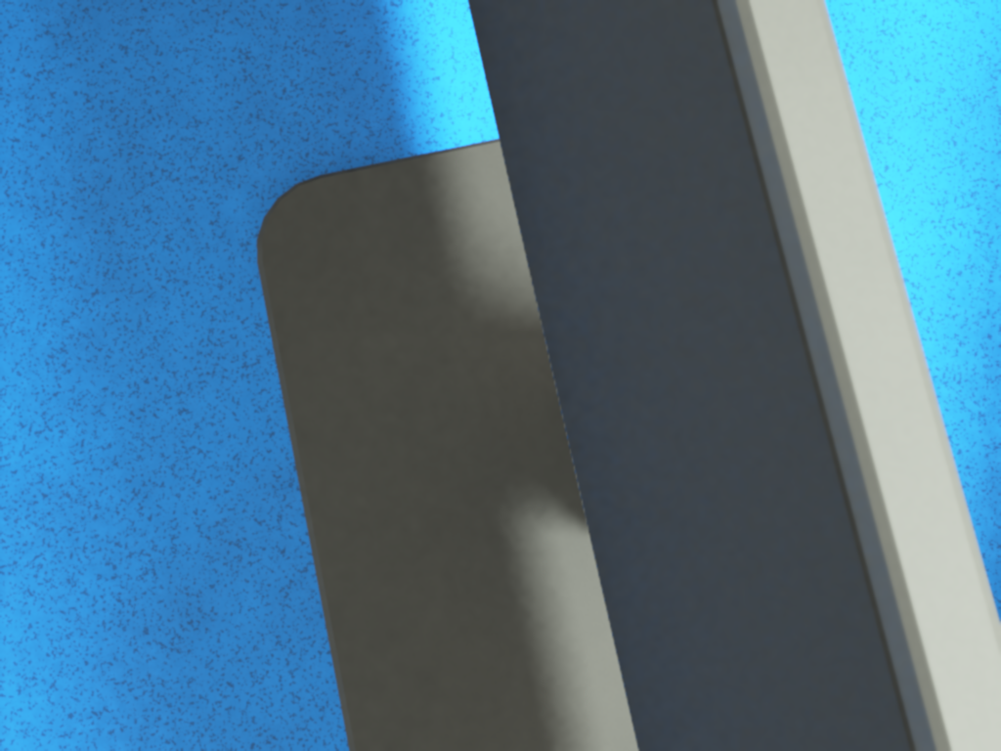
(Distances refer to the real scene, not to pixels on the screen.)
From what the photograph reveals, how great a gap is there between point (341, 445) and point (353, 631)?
5.9cm

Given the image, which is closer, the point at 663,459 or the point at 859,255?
the point at 859,255

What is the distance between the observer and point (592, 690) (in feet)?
1.883

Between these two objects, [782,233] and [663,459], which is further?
[663,459]

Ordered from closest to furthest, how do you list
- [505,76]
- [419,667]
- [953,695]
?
[953,695] < [505,76] < [419,667]

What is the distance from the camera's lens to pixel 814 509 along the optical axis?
0.607 feet

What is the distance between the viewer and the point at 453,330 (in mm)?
604

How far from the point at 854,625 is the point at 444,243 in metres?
0.442

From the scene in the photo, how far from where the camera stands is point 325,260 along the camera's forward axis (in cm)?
61.0

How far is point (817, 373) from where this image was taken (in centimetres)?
17.2

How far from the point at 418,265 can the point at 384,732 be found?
0.149m

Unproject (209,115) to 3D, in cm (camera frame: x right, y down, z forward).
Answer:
(-9.8, -8.7, 63.5)

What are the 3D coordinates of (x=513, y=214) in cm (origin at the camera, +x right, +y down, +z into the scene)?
(0.4, -5.2, 61.3)

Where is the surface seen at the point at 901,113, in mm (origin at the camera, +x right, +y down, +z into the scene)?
(134, -87, 631)

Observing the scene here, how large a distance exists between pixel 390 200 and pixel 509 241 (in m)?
0.041

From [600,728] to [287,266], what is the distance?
0.582ft

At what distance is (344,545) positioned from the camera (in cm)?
58.7

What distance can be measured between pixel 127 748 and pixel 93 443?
97 mm

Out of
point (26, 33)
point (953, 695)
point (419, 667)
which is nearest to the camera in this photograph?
point (953, 695)

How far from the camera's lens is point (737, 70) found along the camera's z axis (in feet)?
0.591

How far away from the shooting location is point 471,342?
0.603 meters

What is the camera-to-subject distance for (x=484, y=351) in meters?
0.602

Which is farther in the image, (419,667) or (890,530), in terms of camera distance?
(419,667)
